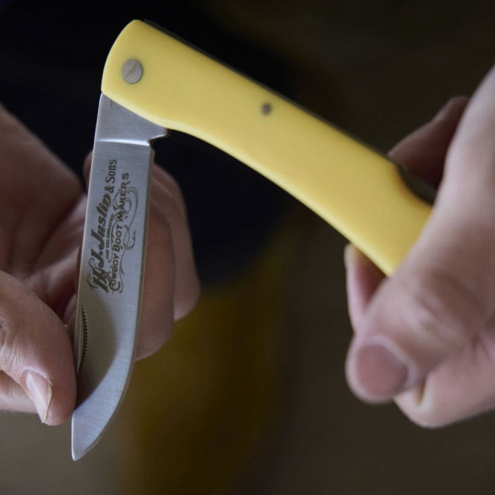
Tell me the distance from the viewpoint to the yellow knife handle near (270,139). I need it in cm. Return JSON. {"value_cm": 22.1}
distance from camera to the spot at pixel (348,180)? I need it in cm. Return JSON. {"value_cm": 21.2}
What's the distance from my viewpoint to the spot at pixel (76,383)? I need it in cm. Return JSON. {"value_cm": 23.7}
